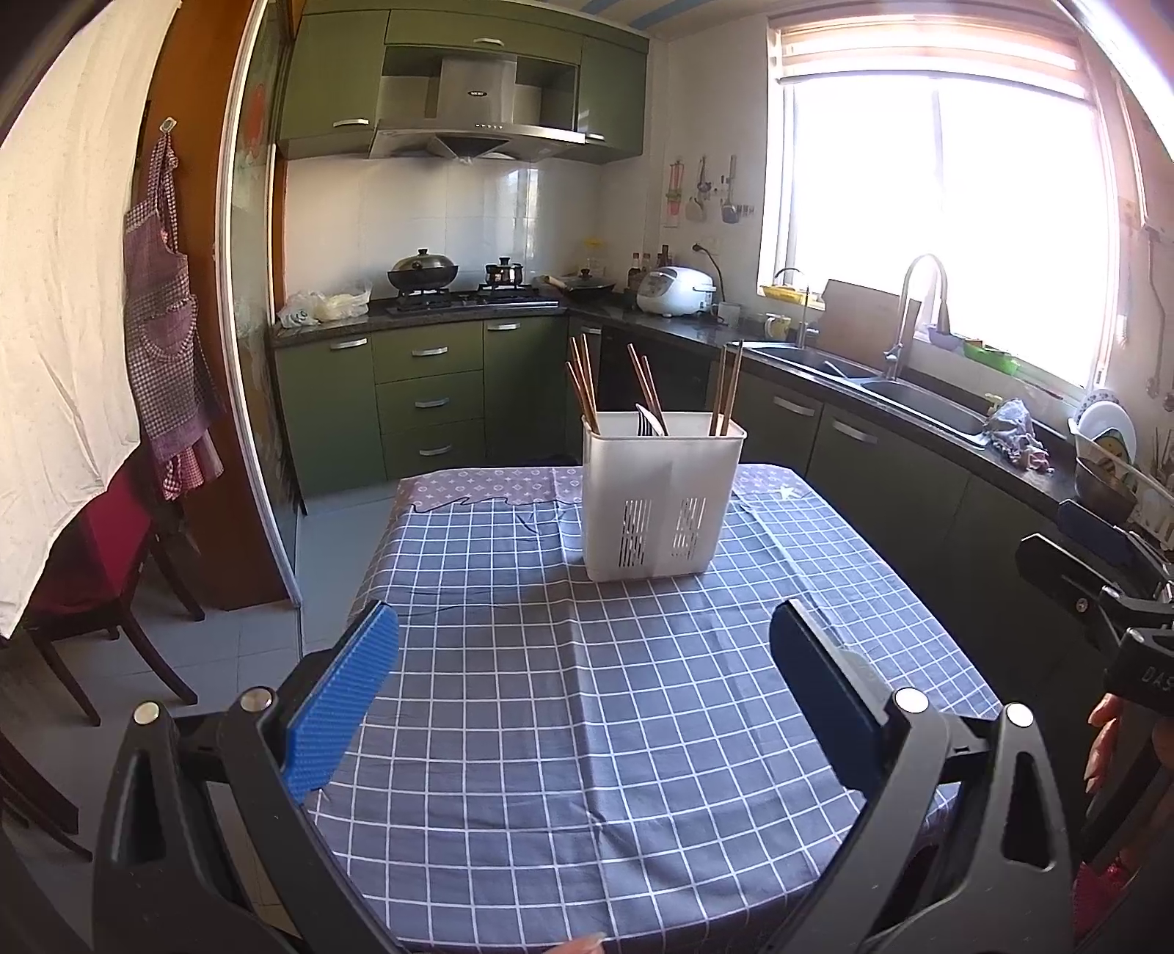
1. Looking at the picture, what's the actual width of the white plastic utensil basket at 654,494 in meters? No need to be exact.
0.14 metres
2. Which one's nearer, the white plastic utensil basket at 654,494 or the blue checked cloth?
the blue checked cloth
3. how far between the white plastic utensil basket at 654,494 and the blue checked cloth at 577,756
Answer in meters. No need to be exact.
0.23 metres
